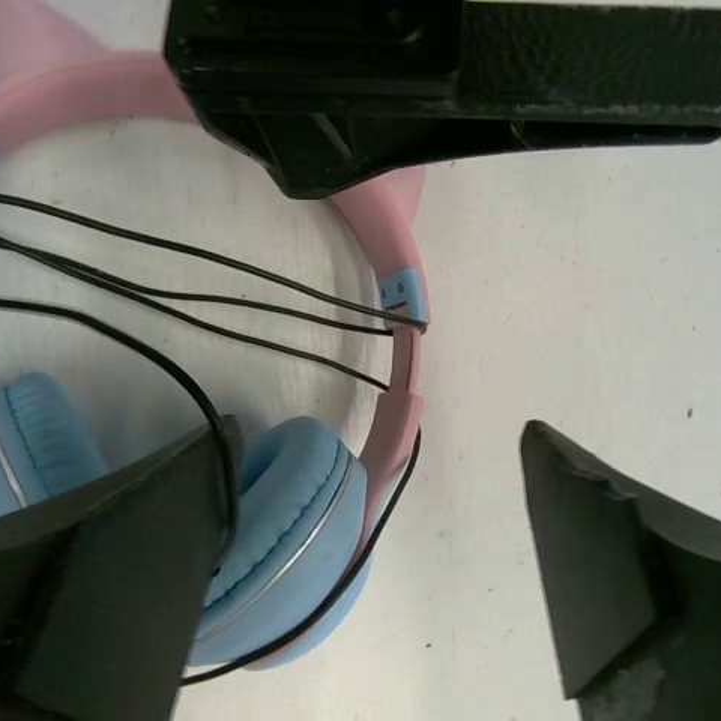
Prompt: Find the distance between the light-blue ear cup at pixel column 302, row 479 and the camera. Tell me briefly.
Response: Roughly 7.3 in.

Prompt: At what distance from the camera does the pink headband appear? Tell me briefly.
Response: Close to 7.0 in.

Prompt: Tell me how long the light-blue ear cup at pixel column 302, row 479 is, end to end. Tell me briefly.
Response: close to 2.8 in

